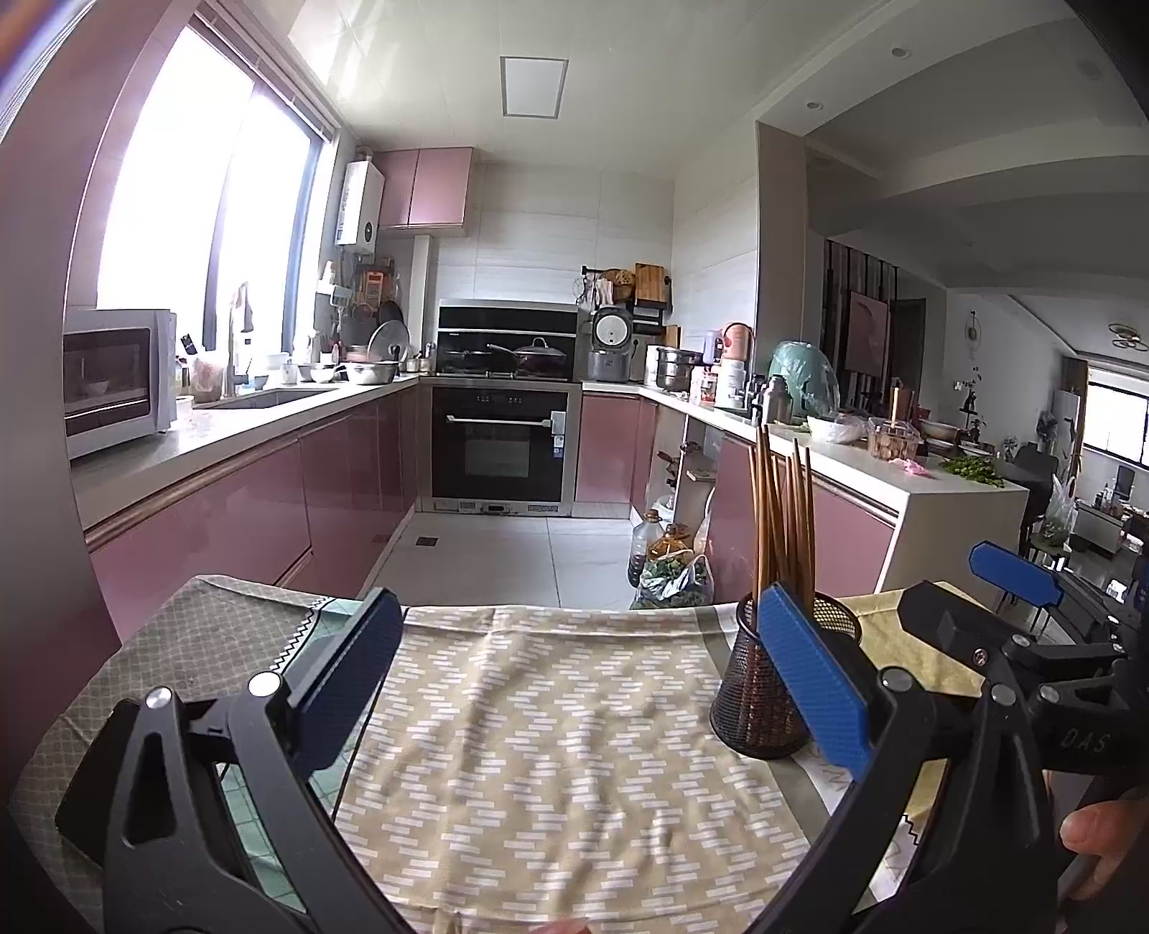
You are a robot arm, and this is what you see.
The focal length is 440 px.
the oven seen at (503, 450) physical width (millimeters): 822
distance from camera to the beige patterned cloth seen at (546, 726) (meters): 0.269
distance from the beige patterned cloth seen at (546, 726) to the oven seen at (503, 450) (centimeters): 225.2
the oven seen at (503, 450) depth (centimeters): 246.9
